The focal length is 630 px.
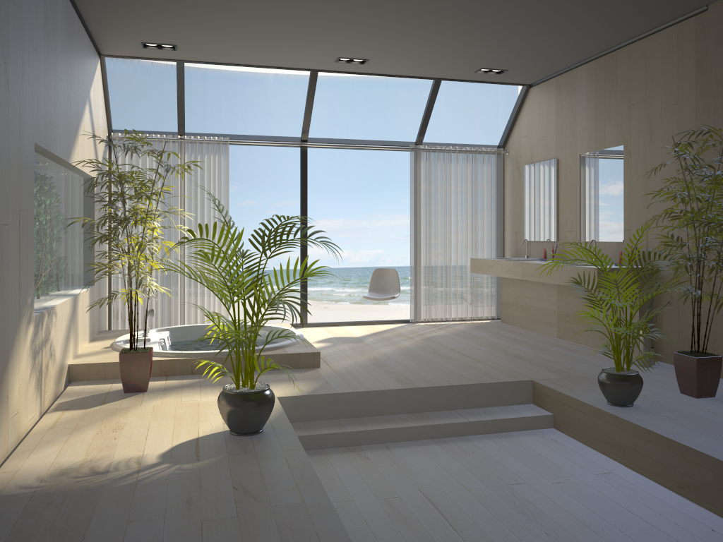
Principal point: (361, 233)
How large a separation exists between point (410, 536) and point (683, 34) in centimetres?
428

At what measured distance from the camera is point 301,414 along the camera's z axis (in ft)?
13.3

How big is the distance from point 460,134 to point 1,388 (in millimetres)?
15775

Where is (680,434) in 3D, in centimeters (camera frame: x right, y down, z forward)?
(166, 105, 326)

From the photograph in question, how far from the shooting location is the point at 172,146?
6627 mm

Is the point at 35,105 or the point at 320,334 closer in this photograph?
the point at 35,105

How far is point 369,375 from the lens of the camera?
182 inches

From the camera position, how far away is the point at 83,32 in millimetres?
5042

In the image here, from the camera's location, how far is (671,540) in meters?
2.66

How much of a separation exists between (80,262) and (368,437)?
289 cm

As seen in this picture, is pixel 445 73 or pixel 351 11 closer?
pixel 351 11

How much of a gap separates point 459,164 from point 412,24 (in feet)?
8.72

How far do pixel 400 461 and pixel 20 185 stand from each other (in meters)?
2.55

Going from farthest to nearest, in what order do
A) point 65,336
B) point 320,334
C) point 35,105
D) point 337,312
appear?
1. point 337,312
2. point 320,334
3. point 65,336
4. point 35,105

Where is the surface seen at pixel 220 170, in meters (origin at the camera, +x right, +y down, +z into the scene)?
(-1.52, -0.68, 6.73)

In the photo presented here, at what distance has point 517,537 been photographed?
2.69 meters

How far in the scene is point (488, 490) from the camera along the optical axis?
319 cm

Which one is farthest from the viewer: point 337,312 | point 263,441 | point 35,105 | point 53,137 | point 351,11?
point 337,312

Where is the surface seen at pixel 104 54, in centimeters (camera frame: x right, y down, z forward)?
(-243, -169, 592)

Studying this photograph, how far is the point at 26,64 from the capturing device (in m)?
3.31

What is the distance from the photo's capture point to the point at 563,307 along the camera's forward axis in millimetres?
6238

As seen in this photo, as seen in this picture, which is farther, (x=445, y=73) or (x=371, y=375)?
(x=445, y=73)

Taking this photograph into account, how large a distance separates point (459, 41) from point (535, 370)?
2.88 metres
